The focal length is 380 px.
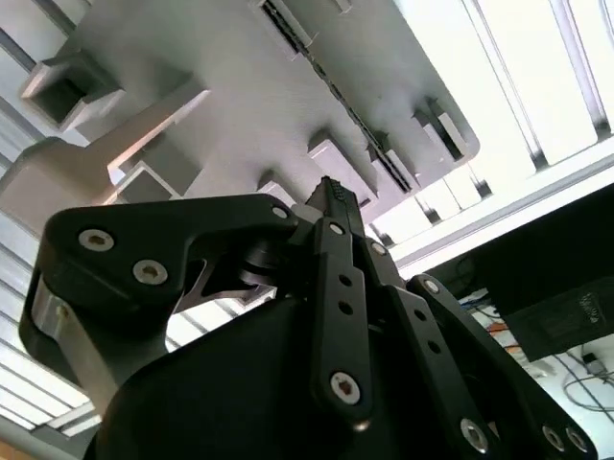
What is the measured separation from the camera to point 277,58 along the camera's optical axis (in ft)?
0.74

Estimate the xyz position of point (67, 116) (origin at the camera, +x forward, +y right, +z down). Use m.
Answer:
(0.215, -0.136, -0.063)

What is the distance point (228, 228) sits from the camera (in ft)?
0.33

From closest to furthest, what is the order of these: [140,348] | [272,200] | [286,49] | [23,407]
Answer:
[140,348]
[272,200]
[286,49]
[23,407]

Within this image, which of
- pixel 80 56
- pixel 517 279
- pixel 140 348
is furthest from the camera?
pixel 517 279

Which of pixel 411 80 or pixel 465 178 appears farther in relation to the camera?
pixel 465 178

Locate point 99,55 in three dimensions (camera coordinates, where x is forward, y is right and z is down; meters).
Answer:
(0.231, -0.127, -0.106)

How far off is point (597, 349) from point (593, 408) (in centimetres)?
39.5

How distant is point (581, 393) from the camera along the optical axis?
1.53 meters

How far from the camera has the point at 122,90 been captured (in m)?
0.24

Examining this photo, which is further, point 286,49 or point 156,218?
point 286,49

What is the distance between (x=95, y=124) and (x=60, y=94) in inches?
1.25

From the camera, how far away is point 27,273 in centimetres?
34.4

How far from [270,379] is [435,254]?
10.06 inches

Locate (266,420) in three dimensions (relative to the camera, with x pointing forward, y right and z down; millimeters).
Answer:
(62, -6, 32)

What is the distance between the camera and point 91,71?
228mm

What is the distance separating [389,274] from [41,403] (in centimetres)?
53.1

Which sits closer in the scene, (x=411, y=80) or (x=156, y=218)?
(x=156, y=218)

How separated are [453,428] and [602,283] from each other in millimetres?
1041

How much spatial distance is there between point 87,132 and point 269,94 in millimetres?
130

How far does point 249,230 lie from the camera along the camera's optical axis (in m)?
0.10

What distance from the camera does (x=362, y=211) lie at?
0.907 ft

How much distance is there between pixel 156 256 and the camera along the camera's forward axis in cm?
8.0
